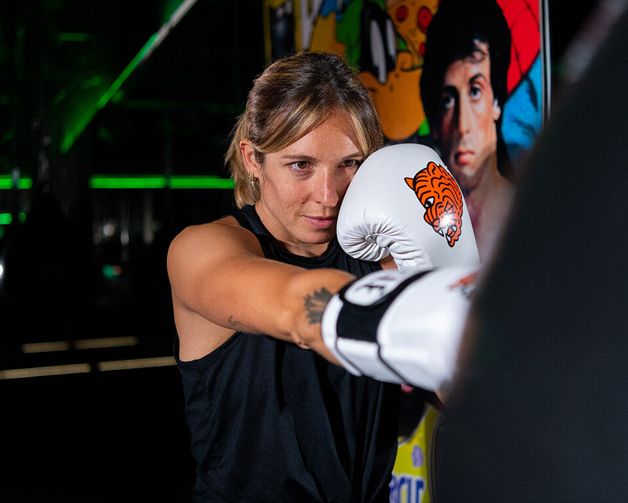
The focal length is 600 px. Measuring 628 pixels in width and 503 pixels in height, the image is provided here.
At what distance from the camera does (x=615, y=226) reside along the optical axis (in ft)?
1.28

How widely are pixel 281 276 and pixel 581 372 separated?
0.45 meters

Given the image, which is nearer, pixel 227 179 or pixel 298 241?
pixel 298 241

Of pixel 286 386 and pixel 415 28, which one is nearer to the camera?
pixel 286 386

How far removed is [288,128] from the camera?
3.86ft

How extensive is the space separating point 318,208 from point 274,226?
0.13m

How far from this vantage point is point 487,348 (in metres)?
0.40

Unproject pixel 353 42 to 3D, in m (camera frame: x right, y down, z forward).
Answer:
(0.16, -0.82, 2.37)

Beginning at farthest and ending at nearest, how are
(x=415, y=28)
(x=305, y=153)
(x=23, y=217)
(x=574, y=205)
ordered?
1. (x=23, y=217)
2. (x=415, y=28)
3. (x=305, y=153)
4. (x=574, y=205)

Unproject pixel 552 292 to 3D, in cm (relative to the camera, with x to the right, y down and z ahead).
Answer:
(16, 3, 39)

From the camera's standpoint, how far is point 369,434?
126cm

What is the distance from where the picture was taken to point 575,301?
1.30ft

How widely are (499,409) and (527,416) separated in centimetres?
2

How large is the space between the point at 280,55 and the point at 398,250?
210cm

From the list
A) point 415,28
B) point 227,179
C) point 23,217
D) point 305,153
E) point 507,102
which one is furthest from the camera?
point 227,179

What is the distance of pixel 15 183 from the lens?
396 cm

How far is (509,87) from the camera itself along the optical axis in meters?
1.54

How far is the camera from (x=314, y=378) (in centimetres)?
119

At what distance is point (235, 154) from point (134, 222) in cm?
557

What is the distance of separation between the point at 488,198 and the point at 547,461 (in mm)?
1312

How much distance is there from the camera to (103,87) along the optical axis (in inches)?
252

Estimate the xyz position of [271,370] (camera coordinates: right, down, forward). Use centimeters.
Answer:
(-8, 23, 117)

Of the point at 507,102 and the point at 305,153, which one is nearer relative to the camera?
the point at 305,153
